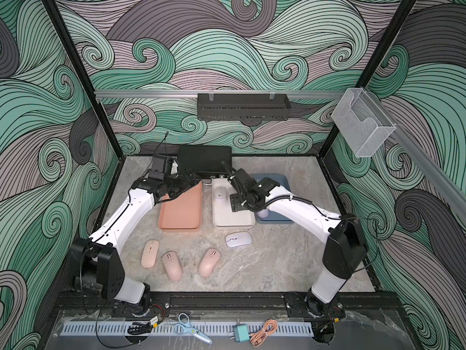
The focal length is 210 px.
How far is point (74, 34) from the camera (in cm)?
79.7
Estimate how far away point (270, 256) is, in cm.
87.0
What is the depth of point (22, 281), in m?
0.633
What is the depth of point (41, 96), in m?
0.702
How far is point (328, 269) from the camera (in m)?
0.503
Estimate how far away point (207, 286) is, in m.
0.796
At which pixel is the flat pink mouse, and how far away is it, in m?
(150, 252), 0.858 m
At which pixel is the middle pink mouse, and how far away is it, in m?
(171, 261), 0.826 m
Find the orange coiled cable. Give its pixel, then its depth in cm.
(258, 338), 66.6 cm
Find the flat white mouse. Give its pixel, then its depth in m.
(233, 239), 0.890 m
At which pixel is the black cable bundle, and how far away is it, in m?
(137, 327), 0.736 m
